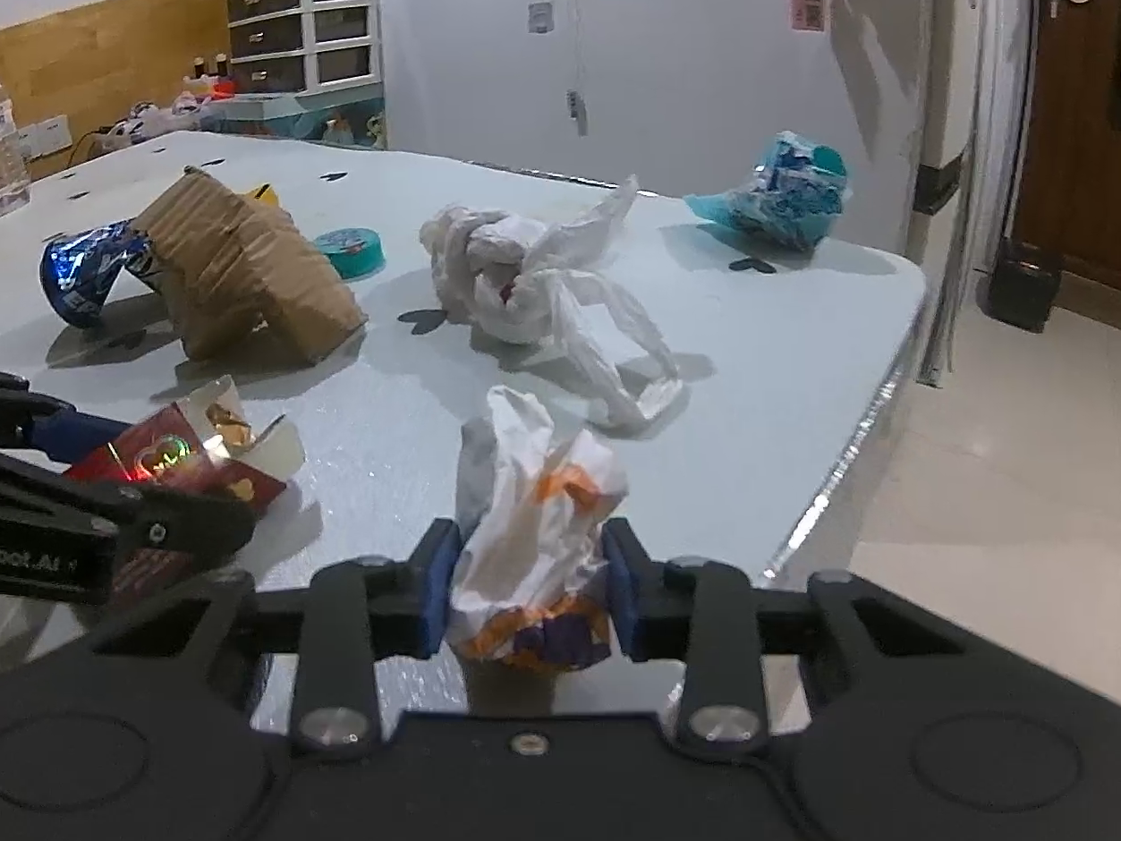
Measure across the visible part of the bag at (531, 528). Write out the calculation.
True size ~ 2.9 cm
Opposite edges: (457, 520), (599, 536)
Size in the image = sqrt((599 - 457)**2 + (536 - 520)**2) = 143 px
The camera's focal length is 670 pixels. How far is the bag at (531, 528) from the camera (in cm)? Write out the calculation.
Depth = focal length * true size / size in the image = 670 * 2.9 / 143 = 13.6 cm
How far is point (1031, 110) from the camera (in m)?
2.032
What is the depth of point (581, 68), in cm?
109.4
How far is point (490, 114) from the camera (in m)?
1.277
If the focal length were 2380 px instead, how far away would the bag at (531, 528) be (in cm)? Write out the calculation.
Depth = focal length * true size / size in the image = 2380 * 2.9 / 143 = 48.3 cm
